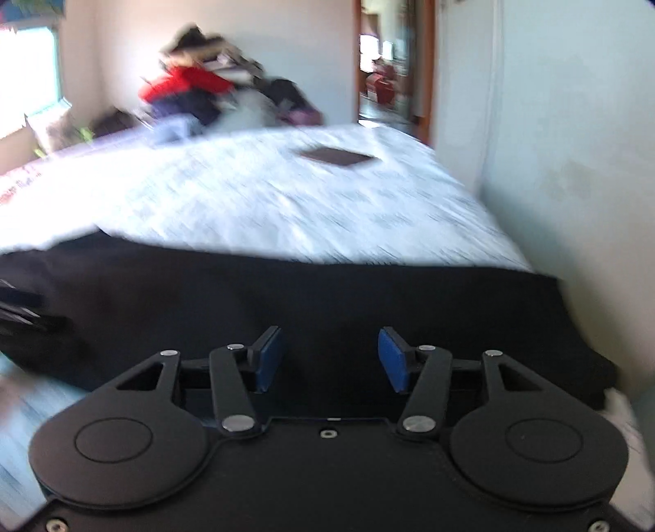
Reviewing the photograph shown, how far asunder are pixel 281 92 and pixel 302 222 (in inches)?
93.47

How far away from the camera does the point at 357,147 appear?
0.587 metres

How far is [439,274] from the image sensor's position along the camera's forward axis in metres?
0.246

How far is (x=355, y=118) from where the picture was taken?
2531mm

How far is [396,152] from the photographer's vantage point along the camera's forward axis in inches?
21.24

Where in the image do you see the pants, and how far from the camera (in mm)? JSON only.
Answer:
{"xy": [328, 303], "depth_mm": 230}

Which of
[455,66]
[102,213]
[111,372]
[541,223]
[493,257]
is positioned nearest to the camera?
[111,372]

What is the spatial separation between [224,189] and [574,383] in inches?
19.39

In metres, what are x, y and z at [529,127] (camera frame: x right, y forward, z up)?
(0.470, 0.549, 0.323)

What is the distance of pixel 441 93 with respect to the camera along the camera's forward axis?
1.263 meters

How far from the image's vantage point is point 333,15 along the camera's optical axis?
1.932m

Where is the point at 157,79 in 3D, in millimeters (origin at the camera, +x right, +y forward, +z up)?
(-1415, 1861, 1524)

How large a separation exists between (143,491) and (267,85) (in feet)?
9.010

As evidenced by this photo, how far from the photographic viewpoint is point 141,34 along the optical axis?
1.895m

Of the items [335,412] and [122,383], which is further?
[335,412]

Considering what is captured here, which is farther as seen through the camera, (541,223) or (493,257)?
(541,223)

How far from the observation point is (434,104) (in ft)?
4.543

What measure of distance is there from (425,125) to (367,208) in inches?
56.43
